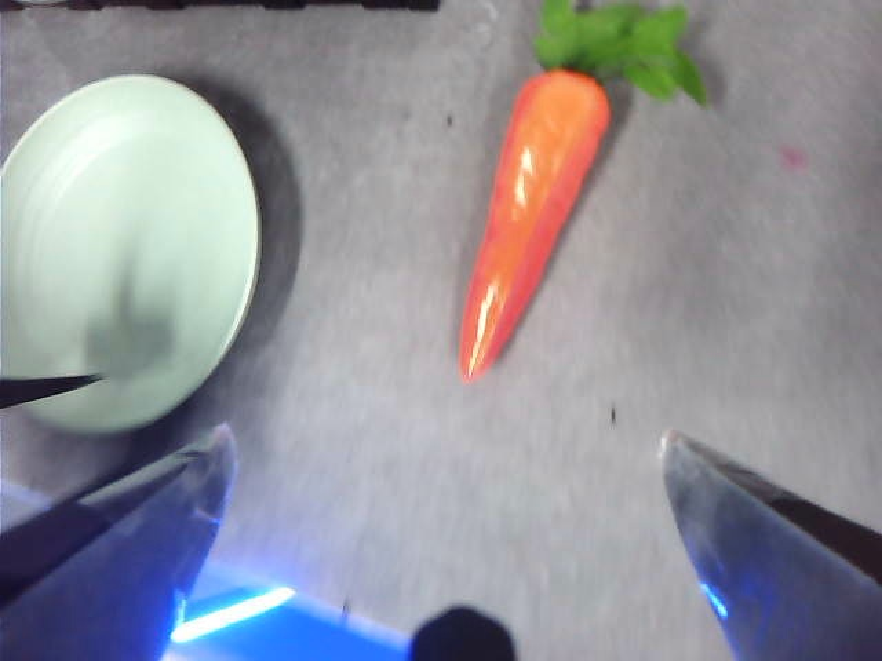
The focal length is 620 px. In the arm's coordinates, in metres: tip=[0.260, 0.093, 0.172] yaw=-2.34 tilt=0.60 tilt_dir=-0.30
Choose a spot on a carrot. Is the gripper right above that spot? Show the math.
Carrot: pixel (531, 208)
Going straight down, the gripper lands at: (553, 438)
Offset right in the picture ~ -0.003 m
Offset up in the picture ~ 0.100 m
Picture right, in the arm's axes = (cos(yaw), sin(yaw)) = (cos(-2.34), sin(-2.34)) = (-0.696, -0.718)
Picture up, in the arm's axes = (-sin(yaw), cos(yaw)) = (0.718, -0.696)
Move = offset right * picture right + offset up * picture up = -0.003 * (-0.696, -0.718) + 0.100 * (0.718, -0.696) = (0.074, -0.067) m
New position = tip + move = (0.260, 0.093) + (0.074, -0.067) = (0.334, 0.026) m
Length of the move = sqrt(0.074**2 + (-0.067)**2) = 0.100 m
Lined up (within 0.02 m)? 0.100 >= 0.02, so no
